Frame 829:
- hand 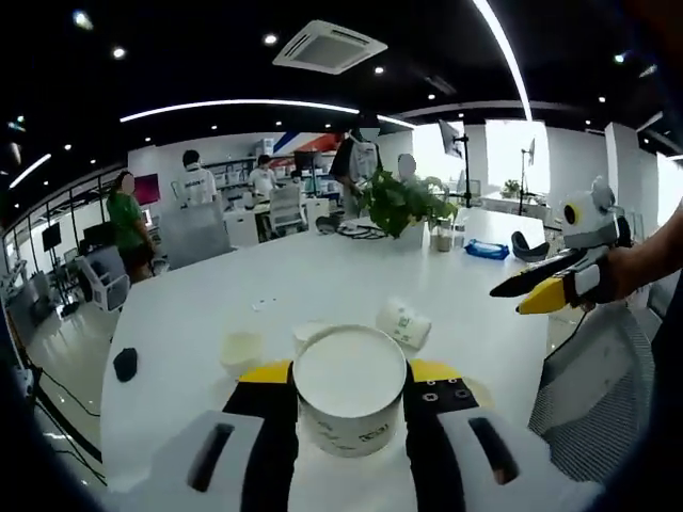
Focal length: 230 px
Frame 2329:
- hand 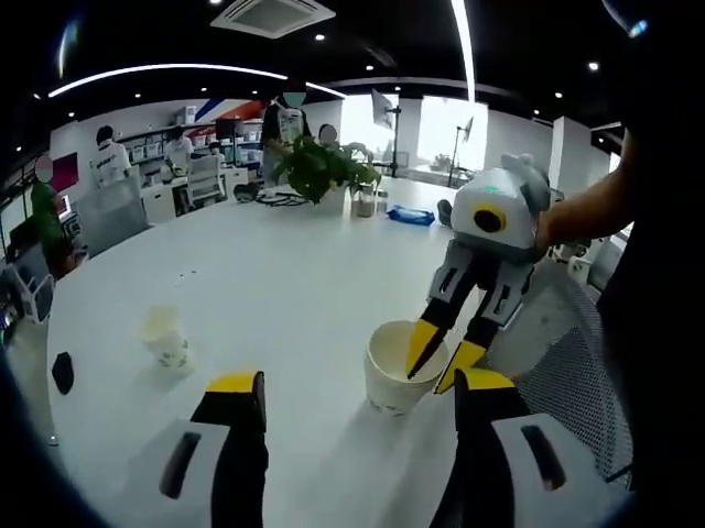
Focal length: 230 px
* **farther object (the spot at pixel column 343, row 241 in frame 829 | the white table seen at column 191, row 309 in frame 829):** the spot at pixel column 343, row 241 in frame 829
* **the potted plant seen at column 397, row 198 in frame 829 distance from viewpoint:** 763mm
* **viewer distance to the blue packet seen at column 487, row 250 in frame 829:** 719mm
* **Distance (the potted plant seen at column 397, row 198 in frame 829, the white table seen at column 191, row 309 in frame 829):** 752mm
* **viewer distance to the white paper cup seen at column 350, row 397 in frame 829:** 79mm
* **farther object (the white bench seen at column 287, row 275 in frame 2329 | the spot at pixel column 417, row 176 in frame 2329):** the spot at pixel column 417, row 176 in frame 2329
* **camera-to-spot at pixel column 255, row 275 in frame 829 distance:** 720mm
